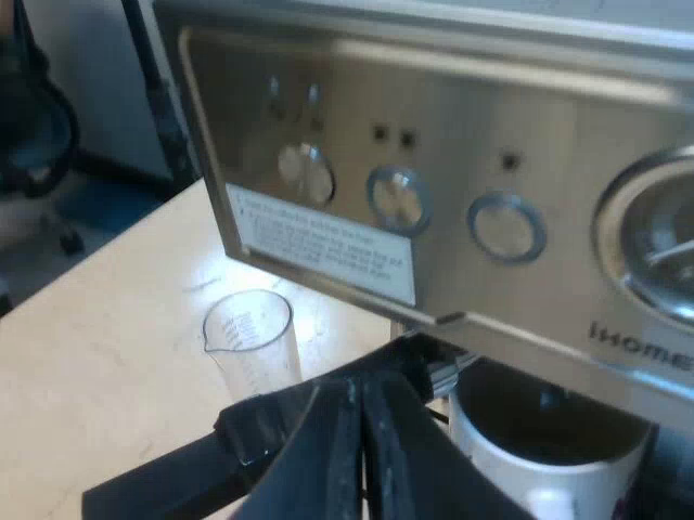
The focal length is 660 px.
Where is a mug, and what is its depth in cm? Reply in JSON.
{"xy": [542, 467], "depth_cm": 25.1}
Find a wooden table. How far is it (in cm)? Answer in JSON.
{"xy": [98, 358], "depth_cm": 53.4}
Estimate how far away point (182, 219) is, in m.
0.676
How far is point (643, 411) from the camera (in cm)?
17.3
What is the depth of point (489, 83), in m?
0.143
